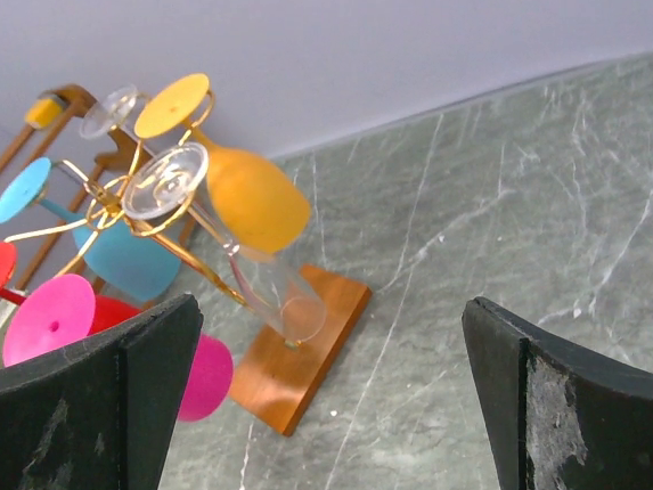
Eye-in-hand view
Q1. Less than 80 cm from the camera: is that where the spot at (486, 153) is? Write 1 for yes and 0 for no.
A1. 1

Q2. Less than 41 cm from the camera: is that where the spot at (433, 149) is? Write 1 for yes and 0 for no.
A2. 0

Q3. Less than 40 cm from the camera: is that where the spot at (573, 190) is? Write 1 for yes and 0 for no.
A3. 0

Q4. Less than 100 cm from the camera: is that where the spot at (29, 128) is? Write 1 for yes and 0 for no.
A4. 1

